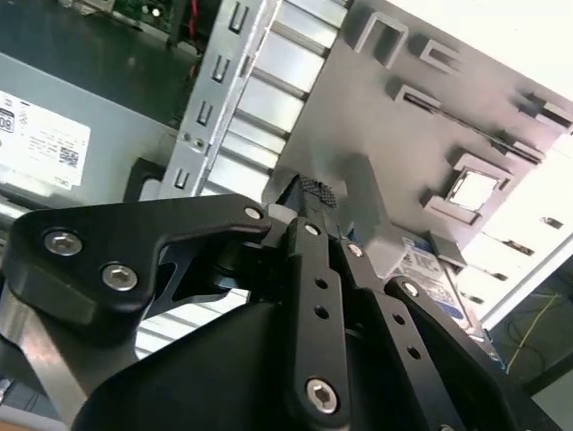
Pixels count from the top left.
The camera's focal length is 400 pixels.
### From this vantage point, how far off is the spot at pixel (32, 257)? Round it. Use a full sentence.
In this image, the depth of the spot at pixel (32, 257) is roughly 7 cm.

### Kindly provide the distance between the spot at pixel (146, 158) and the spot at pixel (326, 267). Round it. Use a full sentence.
A straight line from the spot at pixel (146, 158) to the spot at pixel (326, 267) would be 14 cm long.

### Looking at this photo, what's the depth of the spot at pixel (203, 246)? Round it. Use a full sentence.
In this image, the depth of the spot at pixel (203, 246) is roughly 10 cm.

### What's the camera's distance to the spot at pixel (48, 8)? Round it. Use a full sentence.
Relative to the camera, the spot at pixel (48, 8) sits at a depth of 26 cm.

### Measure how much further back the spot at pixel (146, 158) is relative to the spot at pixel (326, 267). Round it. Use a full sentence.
Relative to the camera, the spot at pixel (146, 158) is deeper than the spot at pixel (326, 267) by 11 cm.

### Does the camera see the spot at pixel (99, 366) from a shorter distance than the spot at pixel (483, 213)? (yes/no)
yes

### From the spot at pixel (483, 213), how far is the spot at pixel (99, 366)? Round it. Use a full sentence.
The spot at pixel (483, 213) and the spot at pixel (99, 366) sit about 40 cm from each other.

